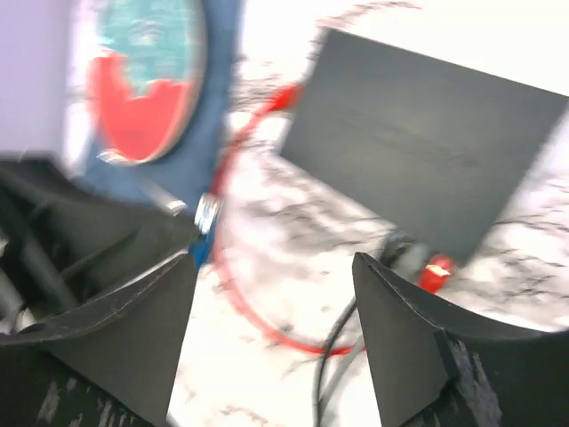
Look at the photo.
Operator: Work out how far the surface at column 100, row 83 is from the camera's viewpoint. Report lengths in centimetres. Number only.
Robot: 43.6
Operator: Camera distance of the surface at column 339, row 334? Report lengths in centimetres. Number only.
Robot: 27.3
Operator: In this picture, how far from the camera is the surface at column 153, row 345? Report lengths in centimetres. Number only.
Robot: 10.3
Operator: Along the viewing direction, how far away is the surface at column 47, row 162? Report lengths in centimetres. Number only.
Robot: 21.9
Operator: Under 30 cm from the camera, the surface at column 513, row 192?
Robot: yes
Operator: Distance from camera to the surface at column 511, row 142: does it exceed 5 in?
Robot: yes
